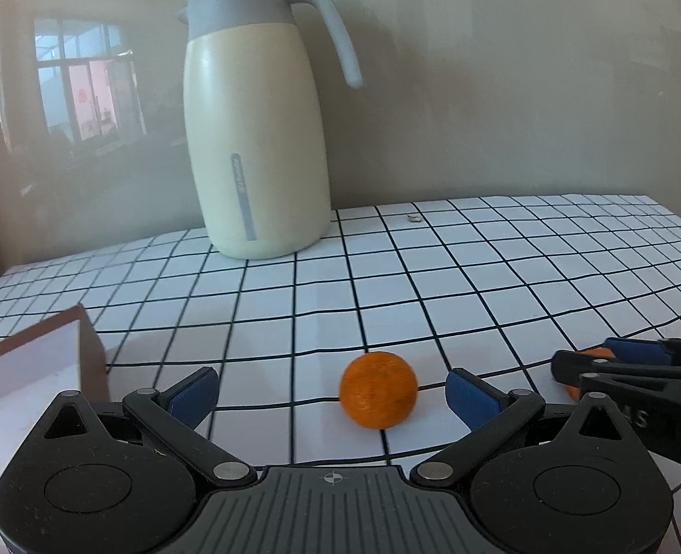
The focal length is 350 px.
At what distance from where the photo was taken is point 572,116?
0.374 meters

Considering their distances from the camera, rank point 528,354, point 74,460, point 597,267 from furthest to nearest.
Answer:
point 597,267 → point 528,354 → point 74,460

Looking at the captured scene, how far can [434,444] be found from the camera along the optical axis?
153mm

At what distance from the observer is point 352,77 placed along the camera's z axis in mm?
265

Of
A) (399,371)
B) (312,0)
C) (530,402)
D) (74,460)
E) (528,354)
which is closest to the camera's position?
(74,460)

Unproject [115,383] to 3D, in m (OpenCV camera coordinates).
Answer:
(-0.156, 0.073, 0.196)

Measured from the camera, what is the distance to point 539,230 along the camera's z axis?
1.092ft

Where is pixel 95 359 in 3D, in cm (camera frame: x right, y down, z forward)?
(-16.5, 5.4, 18.7)

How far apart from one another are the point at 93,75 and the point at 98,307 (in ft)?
0.963

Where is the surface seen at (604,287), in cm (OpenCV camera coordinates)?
(23.1, 0.7, 24.0)

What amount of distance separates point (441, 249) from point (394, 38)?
247mm

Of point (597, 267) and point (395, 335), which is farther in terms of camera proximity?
point (597, 267)

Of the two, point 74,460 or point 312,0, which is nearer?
point 74,460

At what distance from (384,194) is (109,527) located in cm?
42.1

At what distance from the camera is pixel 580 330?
204mm

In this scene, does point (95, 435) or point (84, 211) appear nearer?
point (95, 435)

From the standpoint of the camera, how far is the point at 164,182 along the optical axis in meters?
0.382

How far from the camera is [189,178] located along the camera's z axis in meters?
0.385

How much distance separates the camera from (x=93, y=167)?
14.01 inches

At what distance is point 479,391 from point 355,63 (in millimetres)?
269

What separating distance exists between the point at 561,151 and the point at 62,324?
23.56 inches

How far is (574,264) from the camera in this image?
27.3 centimetres
